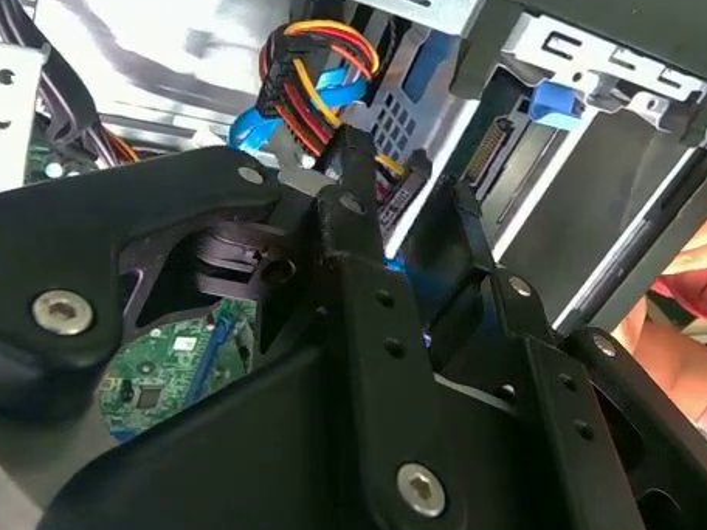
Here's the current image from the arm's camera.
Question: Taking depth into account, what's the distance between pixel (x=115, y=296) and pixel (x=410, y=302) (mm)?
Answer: 42 mm

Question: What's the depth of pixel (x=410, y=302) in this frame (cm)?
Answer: 9.3 cm

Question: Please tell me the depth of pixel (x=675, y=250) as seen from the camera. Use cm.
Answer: 22.6 cm

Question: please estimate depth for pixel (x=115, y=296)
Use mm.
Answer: 73 mm

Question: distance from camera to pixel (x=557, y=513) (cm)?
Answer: 7.2 cm

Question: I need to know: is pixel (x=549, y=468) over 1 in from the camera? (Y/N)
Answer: Y

